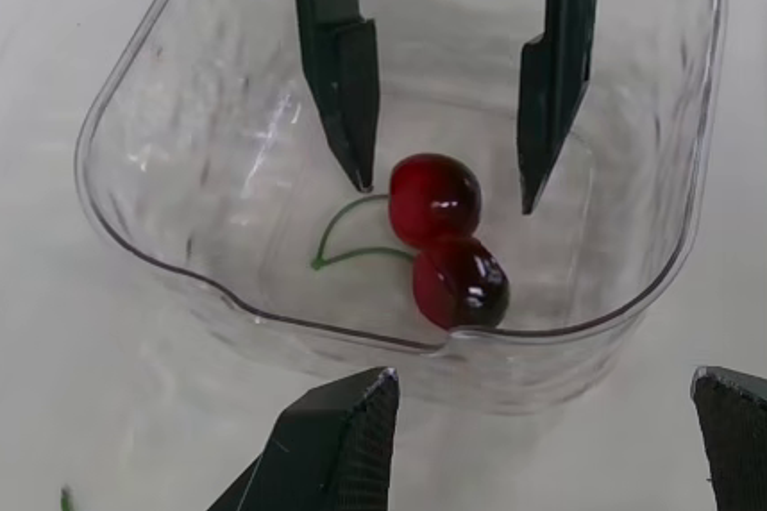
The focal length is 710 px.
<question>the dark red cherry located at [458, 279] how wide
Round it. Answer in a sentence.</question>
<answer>A grasp on the dark red cherry located at [458, 279] requires a jaw opening of about 3 centimetres.</answer>
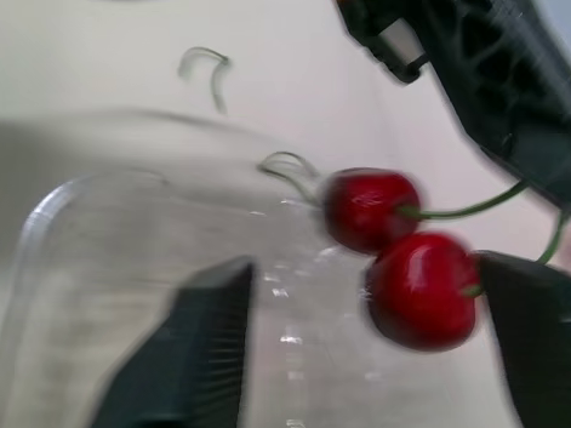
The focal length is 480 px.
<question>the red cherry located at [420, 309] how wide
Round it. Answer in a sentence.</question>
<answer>A grasp on the red cherry located at [420, 309] requires a jaw opening of about 2 centimetres.</answer>
